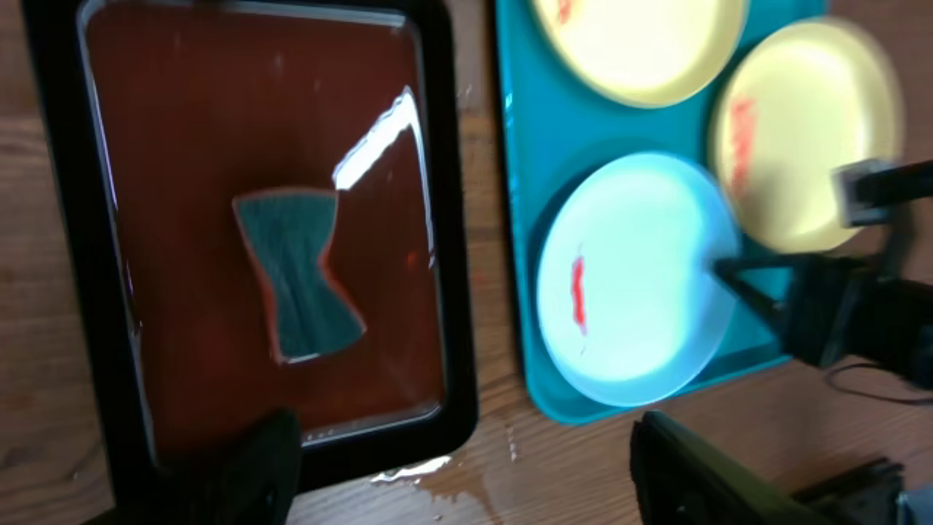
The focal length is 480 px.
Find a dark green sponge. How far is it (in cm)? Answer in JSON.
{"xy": [286, 218], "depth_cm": 24.6}
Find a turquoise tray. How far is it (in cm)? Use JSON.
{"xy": [575, 130], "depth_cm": 33.6}
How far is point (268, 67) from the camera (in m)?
0.258
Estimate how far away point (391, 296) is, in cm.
29.8
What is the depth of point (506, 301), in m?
0.331
